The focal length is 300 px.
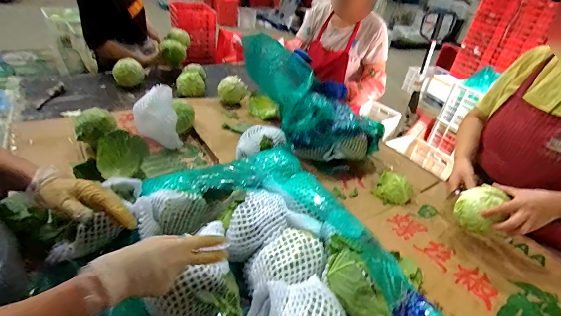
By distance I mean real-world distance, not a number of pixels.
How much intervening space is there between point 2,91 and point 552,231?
6.109 feet

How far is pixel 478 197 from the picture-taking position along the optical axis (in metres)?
0.752

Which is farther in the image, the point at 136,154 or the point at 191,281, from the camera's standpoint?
the point at 136,154

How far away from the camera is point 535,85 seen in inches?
32.22

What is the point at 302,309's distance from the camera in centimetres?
47.1

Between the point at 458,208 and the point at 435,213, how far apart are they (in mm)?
124

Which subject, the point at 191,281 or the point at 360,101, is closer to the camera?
the point at 191,281

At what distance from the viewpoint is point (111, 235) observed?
0.598 m

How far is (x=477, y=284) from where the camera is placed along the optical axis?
0.693 m

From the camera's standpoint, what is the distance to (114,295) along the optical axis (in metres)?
0.390

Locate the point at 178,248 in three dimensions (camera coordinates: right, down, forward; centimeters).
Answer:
(-15.0, 13.2, 43.8)

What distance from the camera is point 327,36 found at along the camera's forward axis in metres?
1.359

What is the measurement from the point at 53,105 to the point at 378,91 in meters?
1.336

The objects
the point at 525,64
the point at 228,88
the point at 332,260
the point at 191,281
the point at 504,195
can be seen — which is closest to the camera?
the point at 191,281

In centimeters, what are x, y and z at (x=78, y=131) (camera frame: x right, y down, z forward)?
(-58.3, -7.6, 86.5)

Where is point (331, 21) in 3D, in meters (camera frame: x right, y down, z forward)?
(0.230, -0.615, 1.347)

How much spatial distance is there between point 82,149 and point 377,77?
1.165m

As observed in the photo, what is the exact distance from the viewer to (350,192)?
0.916m

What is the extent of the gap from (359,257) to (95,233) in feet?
1.664

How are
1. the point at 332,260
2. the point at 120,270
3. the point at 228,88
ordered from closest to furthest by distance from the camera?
the point at 120,270, the point at 332,260, the point at 228,88

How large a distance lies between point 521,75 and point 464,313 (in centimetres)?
68.9

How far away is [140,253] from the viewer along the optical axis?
1.384 ft
